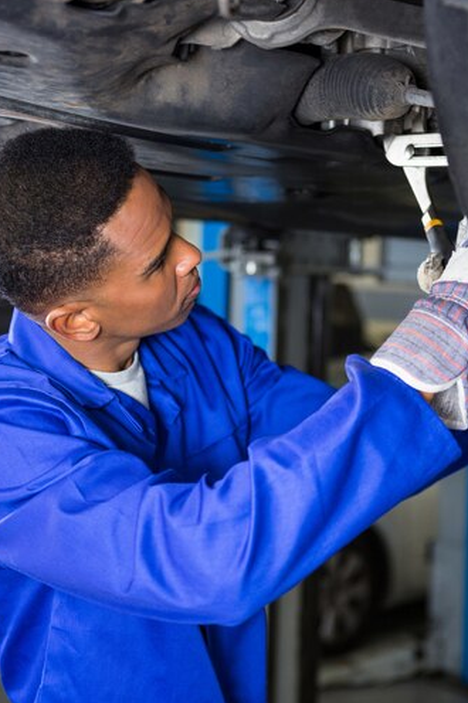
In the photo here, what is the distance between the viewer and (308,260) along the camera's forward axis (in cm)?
276

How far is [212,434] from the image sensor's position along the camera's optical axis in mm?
1398

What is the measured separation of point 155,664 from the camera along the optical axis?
49.8 inches

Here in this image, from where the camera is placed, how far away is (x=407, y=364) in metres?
1.00

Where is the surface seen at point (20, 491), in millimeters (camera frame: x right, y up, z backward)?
(-212, -139, -1070)

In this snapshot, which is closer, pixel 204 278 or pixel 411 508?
pixel 204 278

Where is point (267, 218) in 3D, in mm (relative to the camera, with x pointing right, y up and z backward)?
(67, 267, -2177)

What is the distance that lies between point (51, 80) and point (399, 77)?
34 centimetres

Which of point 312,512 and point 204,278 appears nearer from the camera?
point 312,512

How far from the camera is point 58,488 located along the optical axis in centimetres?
104

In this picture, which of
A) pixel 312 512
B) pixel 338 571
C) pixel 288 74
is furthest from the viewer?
pixel 338 571

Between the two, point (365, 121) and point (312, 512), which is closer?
point (312, 512)

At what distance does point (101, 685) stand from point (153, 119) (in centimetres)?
65

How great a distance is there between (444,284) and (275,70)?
30 cm

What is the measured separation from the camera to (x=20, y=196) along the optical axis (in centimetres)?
110

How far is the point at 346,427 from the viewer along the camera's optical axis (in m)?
0.97

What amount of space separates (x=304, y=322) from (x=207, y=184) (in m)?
1.23

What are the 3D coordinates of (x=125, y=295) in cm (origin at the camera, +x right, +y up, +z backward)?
(-12, 6, -118)

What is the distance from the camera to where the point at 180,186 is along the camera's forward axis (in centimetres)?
170

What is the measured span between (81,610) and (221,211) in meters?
1.09

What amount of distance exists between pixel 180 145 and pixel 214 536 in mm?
546

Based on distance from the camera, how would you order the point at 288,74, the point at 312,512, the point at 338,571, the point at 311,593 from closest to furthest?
1. the point at 312,512
2. the point at 288,74
3. the point at 311,593
4. the point at 338,571

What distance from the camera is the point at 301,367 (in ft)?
9.42
